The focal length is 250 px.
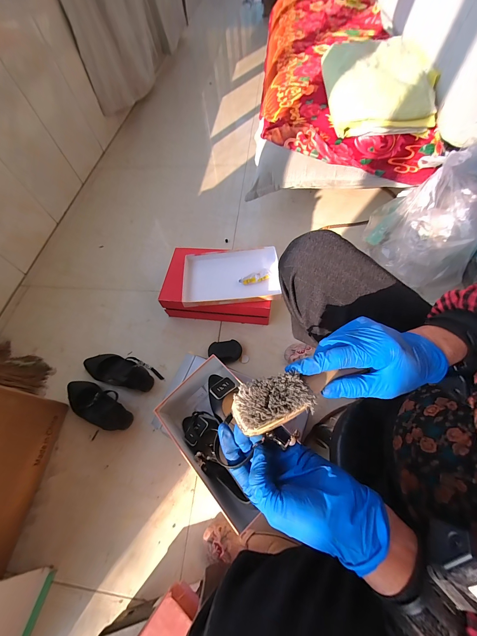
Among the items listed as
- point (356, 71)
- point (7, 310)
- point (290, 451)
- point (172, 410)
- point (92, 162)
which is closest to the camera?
point (290, 451)

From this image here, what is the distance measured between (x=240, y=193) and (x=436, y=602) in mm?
1292

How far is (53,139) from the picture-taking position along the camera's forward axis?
104.6 cm

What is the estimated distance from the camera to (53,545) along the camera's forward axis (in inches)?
22.97

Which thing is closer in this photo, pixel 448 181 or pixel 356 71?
pixel 448 181

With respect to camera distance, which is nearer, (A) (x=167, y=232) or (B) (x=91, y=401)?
(B) (x=91, y=401)

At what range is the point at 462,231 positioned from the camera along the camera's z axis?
661mm

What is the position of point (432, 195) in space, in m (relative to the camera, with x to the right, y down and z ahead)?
(0.523, -0.332, 0.688)

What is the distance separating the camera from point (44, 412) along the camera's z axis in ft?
2.148

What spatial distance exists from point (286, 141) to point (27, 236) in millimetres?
1014

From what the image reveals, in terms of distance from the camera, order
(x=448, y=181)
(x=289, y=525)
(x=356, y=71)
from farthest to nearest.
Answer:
(x=356, y=71), (x=448, y=181), (x=289, y=525)

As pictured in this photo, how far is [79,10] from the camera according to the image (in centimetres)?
104.5

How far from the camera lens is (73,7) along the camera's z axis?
3.356 ft

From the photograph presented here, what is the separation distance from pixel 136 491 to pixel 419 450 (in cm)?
62.8

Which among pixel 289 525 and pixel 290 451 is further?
pixel 290 451

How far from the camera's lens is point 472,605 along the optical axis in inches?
7.27

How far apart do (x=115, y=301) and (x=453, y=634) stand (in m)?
0.965

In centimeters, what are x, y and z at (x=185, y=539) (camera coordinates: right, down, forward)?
(-12.0, 49.6, 57.1)

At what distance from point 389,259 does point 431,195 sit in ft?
0.629

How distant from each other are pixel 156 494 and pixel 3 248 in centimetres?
97.9

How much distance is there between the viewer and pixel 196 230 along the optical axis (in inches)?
42.06

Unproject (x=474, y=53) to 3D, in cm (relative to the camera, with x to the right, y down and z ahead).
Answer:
(56.1, -62.7, 60.4)

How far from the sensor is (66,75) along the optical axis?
1.082 meters
